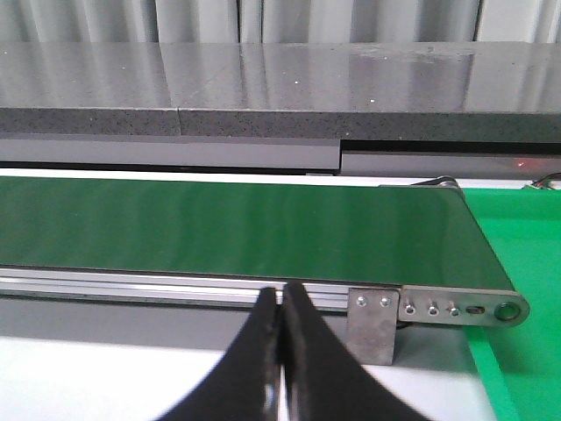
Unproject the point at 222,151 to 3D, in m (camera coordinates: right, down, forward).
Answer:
(-0.087, -0.070, 0.602)

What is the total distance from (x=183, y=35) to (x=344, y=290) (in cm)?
110.0

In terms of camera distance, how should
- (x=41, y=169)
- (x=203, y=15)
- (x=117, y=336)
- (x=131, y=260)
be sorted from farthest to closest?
(x=203, y=15) > (x=41, y=169) > (x=117, y=336) > (x=131, y=260)

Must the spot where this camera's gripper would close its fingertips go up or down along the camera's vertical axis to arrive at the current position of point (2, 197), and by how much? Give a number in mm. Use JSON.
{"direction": "up", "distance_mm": 35}

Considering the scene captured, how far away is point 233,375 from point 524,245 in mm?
436

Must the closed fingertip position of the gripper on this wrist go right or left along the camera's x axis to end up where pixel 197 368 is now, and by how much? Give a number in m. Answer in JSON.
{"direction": "left", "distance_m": 0.064}

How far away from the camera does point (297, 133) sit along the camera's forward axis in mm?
568

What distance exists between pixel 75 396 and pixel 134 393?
1.57 inches

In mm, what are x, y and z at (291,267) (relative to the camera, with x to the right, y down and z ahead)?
(5, 47, 306)

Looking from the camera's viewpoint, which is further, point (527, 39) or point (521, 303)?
point (527, 39)

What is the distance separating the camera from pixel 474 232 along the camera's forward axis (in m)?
0.338

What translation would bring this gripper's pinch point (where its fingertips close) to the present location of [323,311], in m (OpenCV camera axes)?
(0.028, 0.048, 0.195)

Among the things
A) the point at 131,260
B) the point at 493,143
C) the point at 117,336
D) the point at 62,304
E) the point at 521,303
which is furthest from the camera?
the point at 493,143

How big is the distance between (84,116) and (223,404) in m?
0.609

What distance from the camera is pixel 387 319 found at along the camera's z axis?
290mm

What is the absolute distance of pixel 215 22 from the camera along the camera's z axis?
1164 millimetres

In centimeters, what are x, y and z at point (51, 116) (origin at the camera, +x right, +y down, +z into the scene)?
(-32.3, -11.8, 60.1)

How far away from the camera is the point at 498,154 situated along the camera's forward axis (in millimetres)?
560

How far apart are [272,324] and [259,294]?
0.019 meters

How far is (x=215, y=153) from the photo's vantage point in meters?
0.604

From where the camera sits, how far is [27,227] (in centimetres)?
36.5

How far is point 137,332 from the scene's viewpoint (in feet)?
1.143

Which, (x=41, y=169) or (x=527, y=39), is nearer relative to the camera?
(x=41, y=169)

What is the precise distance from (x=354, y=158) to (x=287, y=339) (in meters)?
0.513

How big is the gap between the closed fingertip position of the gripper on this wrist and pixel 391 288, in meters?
0.181

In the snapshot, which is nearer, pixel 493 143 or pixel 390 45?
pixel 493 143

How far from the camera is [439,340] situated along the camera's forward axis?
32.9 centimetres
